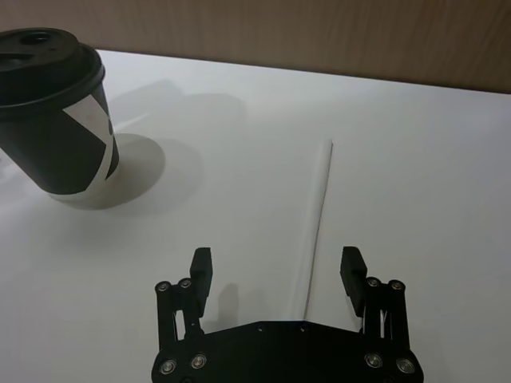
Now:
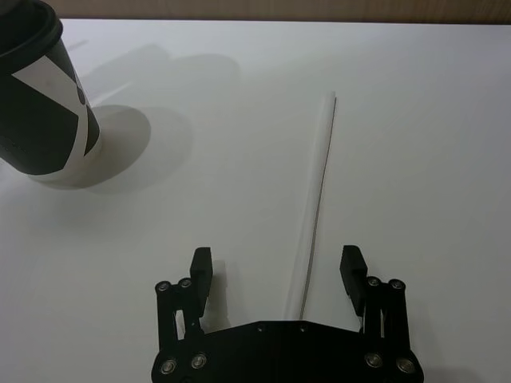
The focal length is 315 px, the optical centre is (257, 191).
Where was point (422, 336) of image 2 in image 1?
hidden
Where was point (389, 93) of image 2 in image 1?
[378, 142]
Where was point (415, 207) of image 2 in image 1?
[399, 245]
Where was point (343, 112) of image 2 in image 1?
[338, 156]
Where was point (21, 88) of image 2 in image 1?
[66, 120]
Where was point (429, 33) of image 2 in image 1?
[413, 92]
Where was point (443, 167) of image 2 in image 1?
[423, 211]
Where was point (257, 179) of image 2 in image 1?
[261, 212]
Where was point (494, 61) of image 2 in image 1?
[467, 121]
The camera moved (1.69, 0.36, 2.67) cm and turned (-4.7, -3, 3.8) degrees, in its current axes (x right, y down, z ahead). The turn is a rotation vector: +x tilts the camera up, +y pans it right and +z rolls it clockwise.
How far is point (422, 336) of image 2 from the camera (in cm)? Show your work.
Same point in image 1: hidden, so can't triangulate
Depth: about 16.3 cm
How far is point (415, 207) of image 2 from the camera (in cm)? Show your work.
Same point in image 1: (399, 245)
Lens distortion: small
Without the rotation = (399, 245) rotated by (4.7, 3, -3.8) degrees = (420, 210)
Parallax in x = 420 - 415 = 5 px, too small to triangulate
Depth: about 20.7 cm
